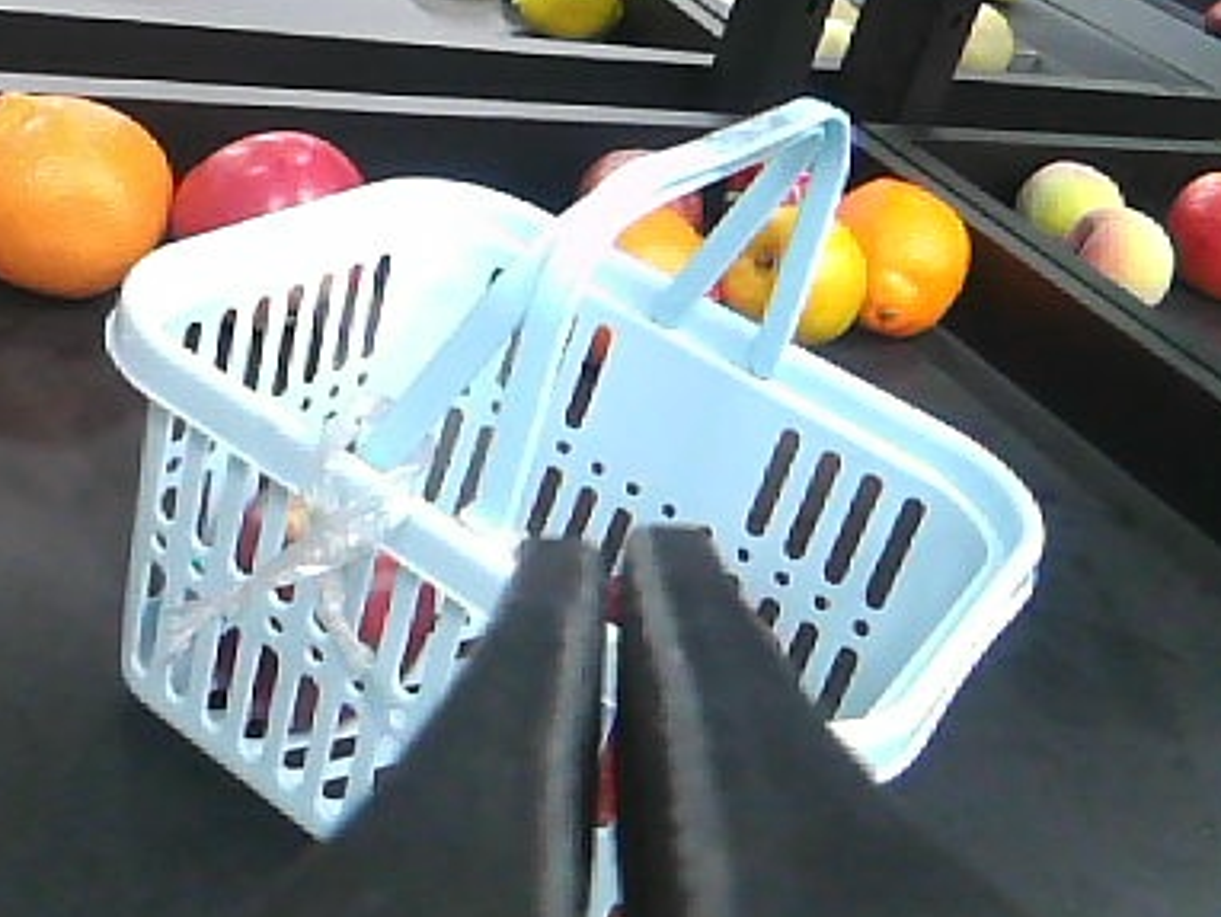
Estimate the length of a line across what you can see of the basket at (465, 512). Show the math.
Real span ≈ 26.7 cm
Opposite edges: (129, 578), (936, 420)
Span in the image = √((936 - 129)² + (578 - 420)²) = 822 px
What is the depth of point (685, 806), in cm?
8.1
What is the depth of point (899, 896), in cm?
7.1
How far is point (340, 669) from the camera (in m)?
0.457
